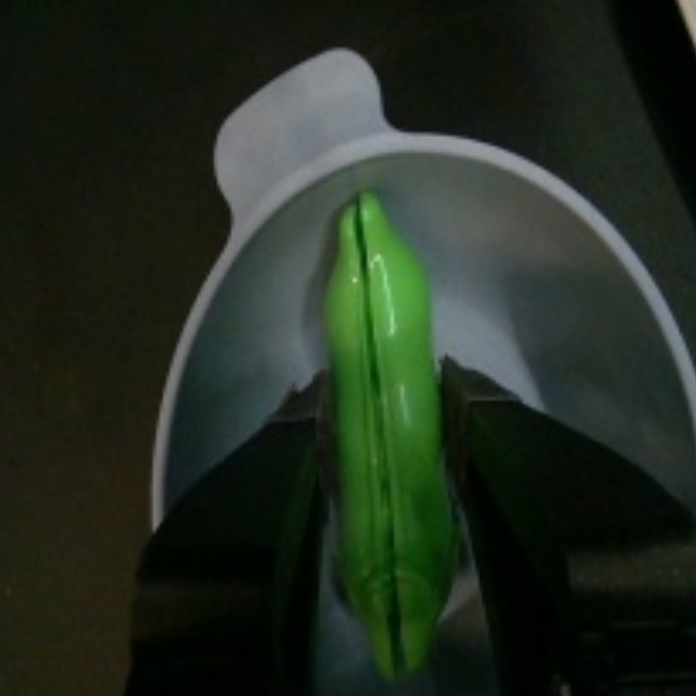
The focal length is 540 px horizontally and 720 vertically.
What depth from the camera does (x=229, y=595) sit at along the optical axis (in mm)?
71

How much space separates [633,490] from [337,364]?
0.228 feet

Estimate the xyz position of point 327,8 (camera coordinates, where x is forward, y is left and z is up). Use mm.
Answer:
(166, 6, 80)

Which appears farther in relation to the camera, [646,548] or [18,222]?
[18,222]

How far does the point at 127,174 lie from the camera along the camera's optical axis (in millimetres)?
173

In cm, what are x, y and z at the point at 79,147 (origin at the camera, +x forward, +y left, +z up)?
(17.5, 8.8, 4.9)

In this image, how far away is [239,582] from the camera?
0.072m

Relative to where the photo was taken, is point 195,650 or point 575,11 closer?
point 195,650

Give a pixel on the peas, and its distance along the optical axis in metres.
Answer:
[388,409], 0.124 metres

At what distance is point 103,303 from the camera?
172 millimetres

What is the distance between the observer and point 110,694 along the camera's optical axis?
168 millimetres

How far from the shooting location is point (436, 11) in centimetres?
16.1

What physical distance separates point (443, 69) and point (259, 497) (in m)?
0.118

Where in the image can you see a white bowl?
(572,273)

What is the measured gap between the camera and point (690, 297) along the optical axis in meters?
0.148

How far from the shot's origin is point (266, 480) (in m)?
0.092

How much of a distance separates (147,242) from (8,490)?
0.246ft

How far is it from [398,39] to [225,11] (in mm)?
57
